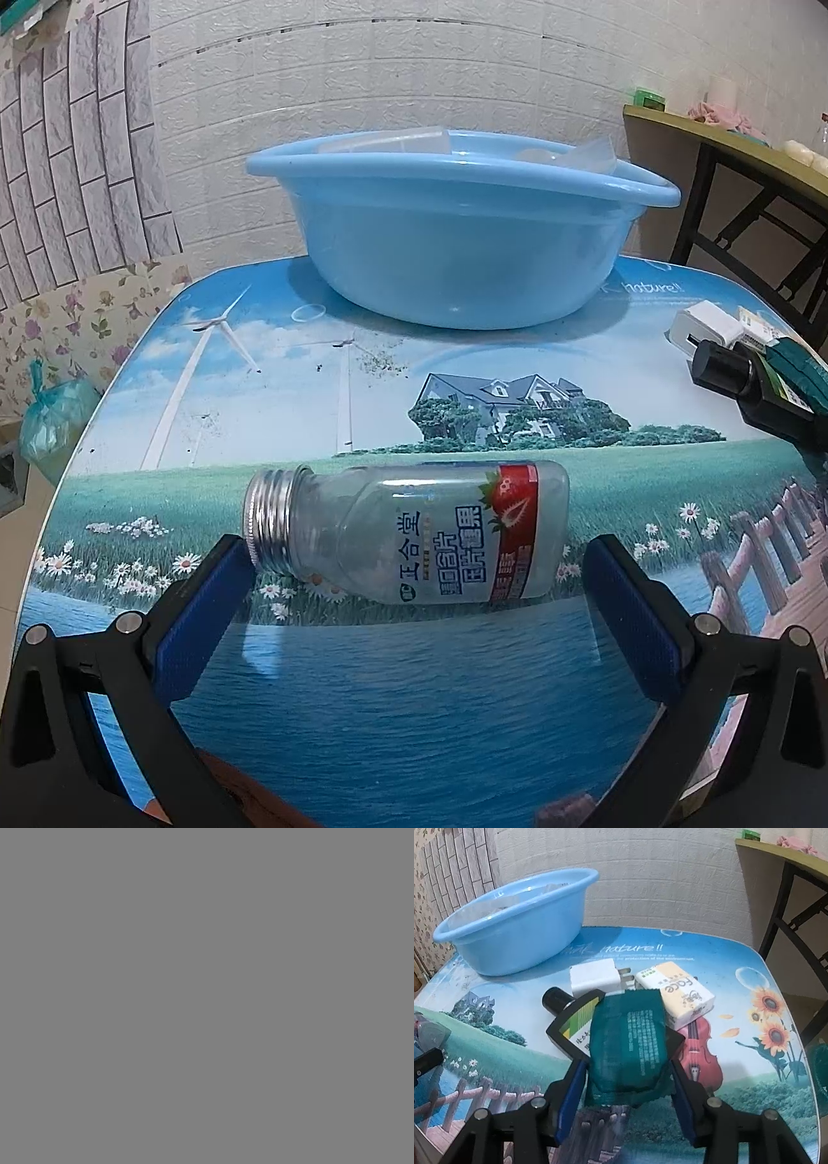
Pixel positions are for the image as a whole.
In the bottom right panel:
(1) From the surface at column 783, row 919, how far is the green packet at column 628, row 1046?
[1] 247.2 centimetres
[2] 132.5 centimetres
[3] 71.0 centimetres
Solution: [3] 71.0 centimetres
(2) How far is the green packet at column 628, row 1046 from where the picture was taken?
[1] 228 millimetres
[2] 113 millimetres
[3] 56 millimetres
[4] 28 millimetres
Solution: [2] 113 millimetres
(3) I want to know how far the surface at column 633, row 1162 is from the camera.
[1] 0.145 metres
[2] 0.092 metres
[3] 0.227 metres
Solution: [2] 0.092 metres
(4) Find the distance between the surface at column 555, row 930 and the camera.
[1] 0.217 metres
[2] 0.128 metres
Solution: [1] 0.217 metres
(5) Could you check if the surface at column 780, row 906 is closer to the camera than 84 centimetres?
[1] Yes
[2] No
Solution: [1] Yes
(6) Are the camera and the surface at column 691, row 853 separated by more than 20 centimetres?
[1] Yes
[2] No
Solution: [1] Yes
